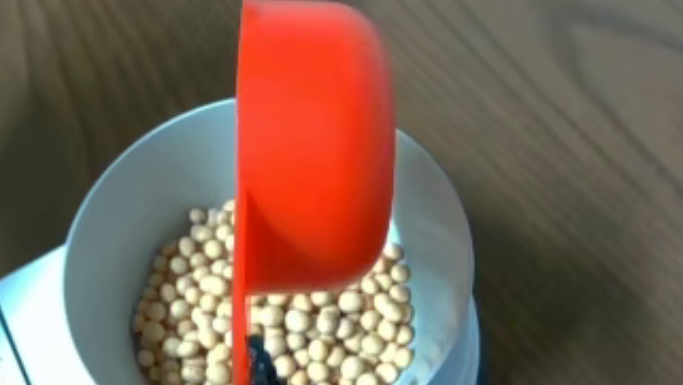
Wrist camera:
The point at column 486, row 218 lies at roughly 0.301 m from the camera.
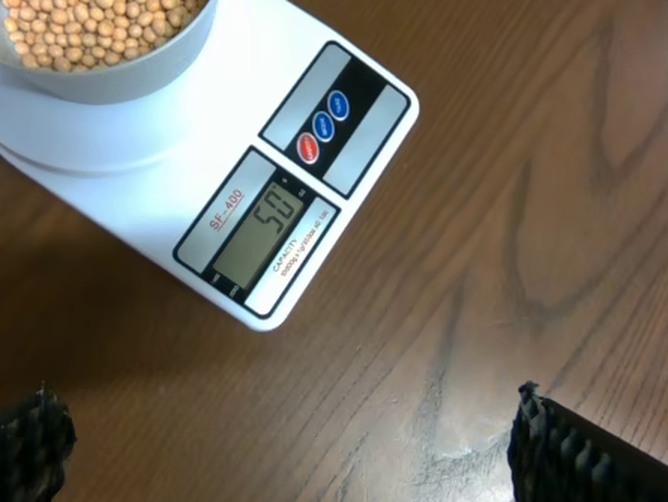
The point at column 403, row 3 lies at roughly 0.292 m from the camera.
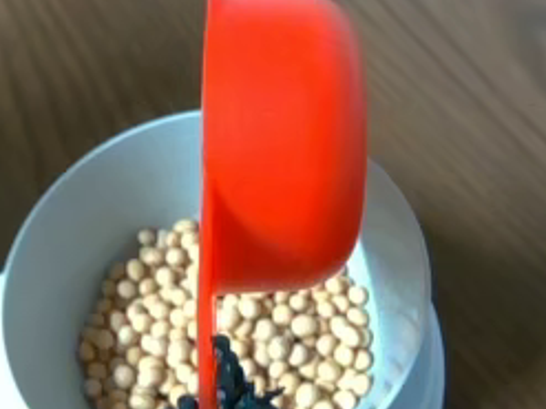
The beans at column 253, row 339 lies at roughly 0.218 m from the camera.
